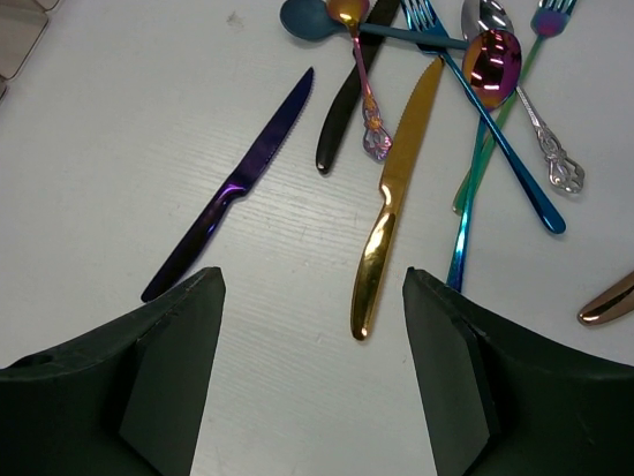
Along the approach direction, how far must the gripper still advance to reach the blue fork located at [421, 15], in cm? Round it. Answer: 26 cm
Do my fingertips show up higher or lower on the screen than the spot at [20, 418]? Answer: higher
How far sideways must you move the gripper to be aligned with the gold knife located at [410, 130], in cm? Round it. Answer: 7 cm right
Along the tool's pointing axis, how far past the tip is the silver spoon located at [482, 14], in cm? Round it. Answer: 24 cm
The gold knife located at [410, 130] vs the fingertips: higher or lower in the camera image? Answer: higher
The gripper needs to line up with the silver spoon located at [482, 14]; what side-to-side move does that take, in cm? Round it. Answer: 12 cm right
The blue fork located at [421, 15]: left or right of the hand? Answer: right
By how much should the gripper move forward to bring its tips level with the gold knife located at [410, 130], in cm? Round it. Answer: 17 cm
